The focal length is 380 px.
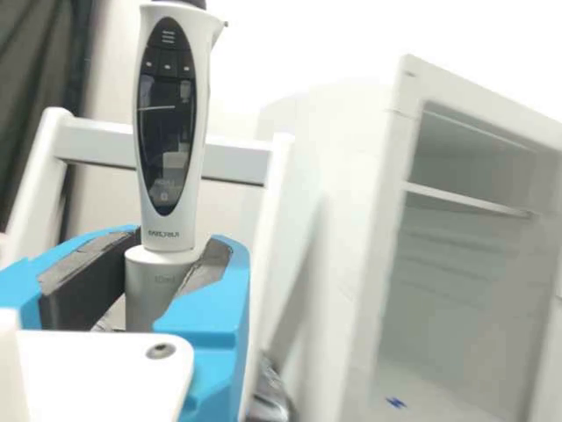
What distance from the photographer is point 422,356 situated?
0.65 metres

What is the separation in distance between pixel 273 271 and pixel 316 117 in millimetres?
220

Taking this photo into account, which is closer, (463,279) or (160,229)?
(160,229)

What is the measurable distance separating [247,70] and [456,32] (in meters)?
0.63

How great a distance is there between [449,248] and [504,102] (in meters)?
0.28

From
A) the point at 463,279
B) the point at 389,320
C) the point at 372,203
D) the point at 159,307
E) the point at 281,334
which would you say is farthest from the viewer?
the point at 389,320

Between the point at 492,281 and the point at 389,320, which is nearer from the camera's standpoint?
the point at 492,281

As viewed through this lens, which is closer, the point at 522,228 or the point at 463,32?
the point at 522,228

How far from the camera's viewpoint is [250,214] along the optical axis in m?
0.65

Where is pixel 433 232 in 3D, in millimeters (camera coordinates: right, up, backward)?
(261, -38, -674)

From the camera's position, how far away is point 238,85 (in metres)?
1.18

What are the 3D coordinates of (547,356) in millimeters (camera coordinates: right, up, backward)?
(353, -196, -519)

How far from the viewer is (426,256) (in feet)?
2.23

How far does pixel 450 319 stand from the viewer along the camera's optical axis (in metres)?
0.62

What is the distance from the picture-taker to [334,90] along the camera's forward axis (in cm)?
46.4

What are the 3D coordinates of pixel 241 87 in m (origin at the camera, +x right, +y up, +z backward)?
(-0.134, 0.379, -1.177)

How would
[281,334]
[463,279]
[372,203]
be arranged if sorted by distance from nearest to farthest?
[372,203] → [281,334] → [463,279]

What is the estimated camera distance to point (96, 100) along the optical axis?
124.2 centimetres

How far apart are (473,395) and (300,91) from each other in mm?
504

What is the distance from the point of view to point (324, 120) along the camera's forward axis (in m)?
0.47

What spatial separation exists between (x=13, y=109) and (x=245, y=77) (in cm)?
63.4

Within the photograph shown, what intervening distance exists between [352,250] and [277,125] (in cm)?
28.8

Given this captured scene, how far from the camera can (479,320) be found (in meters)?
0.58
